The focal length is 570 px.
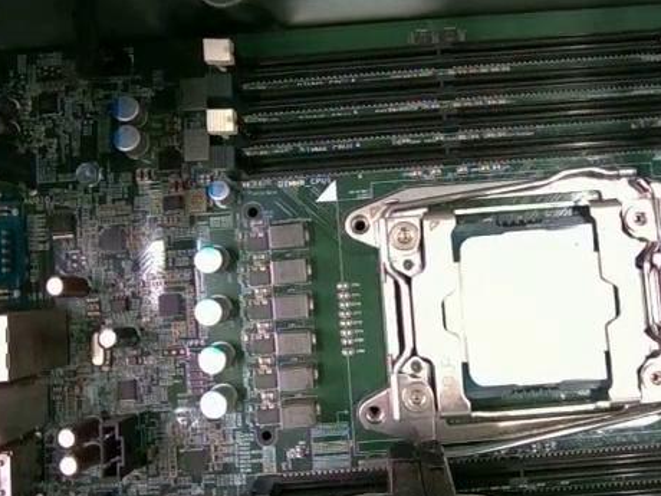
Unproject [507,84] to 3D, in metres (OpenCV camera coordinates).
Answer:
(0.054, -0.050, 0.168)

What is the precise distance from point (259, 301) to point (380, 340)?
3.8cm

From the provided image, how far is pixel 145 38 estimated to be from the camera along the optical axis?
181 mm

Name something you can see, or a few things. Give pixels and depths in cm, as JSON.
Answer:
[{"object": "cpu cover", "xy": [641, 305], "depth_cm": 15.8}]

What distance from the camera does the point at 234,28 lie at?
177mm

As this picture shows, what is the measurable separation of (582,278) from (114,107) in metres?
0.146

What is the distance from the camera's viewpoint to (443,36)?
17.2 cm

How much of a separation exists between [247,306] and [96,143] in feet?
0.227

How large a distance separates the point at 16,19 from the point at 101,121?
35 millimetres

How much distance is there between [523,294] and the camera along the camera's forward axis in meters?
0.159

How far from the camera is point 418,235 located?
165 millimetres

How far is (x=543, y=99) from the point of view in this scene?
6.60 inches

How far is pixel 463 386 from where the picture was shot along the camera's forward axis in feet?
0.523

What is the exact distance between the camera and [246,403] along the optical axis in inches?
6.73

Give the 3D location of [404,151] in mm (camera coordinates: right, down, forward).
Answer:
(22, -29, 170)
